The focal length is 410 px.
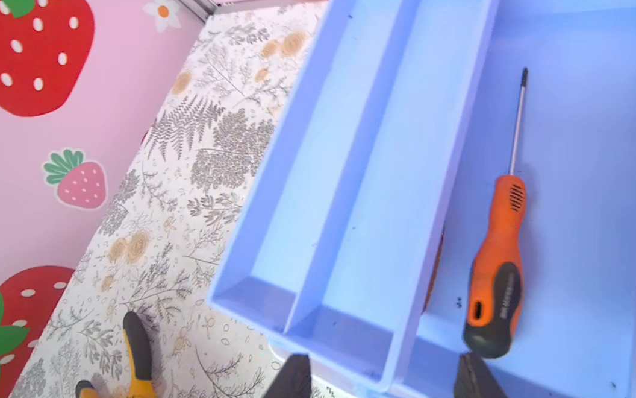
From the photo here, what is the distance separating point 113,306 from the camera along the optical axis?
0.536 meters

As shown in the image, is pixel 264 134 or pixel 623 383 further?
pixel 264 134

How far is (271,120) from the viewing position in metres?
0.489

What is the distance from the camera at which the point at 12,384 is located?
2.149 feet

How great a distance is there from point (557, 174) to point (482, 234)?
0.050 metres

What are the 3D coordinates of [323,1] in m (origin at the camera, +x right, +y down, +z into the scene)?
(0.009, -0.243, 0.512)

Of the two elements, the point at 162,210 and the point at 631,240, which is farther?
the point at 162,210

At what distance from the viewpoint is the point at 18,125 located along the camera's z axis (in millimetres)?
593

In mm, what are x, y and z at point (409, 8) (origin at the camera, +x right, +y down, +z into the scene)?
(60, -117, 247)

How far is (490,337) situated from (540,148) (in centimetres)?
10.2

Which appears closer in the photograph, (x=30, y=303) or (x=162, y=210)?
(x=162, y=210)

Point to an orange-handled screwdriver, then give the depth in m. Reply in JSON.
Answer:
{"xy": [497, 245], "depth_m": 0.191}

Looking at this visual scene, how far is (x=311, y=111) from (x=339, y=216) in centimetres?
8.1

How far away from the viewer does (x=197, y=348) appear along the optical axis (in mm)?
432

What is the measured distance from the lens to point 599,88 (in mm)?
198

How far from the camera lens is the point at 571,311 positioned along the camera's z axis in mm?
179

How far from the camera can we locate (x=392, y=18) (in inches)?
9.52

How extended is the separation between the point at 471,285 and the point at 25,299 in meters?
0.650
